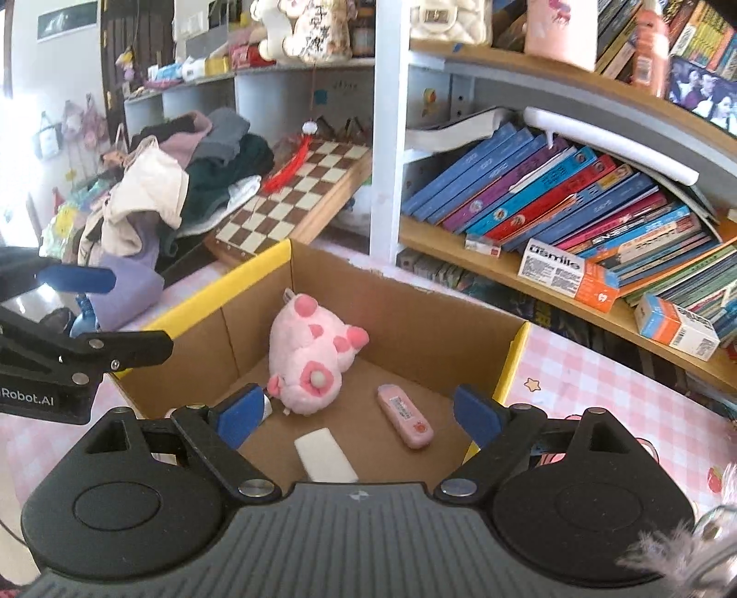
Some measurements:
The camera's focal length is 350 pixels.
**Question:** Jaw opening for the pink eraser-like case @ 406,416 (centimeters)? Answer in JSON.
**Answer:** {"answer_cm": 2.7}

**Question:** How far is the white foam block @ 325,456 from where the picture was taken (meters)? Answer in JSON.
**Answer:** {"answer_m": 0.233}

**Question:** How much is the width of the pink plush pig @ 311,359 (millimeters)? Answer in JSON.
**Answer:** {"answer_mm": 77}

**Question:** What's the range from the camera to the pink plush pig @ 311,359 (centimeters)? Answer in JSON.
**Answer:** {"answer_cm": 28.7}

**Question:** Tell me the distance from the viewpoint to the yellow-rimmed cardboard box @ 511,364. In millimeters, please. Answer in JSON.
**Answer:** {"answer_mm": 210}

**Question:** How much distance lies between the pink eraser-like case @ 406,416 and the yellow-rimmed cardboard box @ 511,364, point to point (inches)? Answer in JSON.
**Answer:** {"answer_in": 4.5}

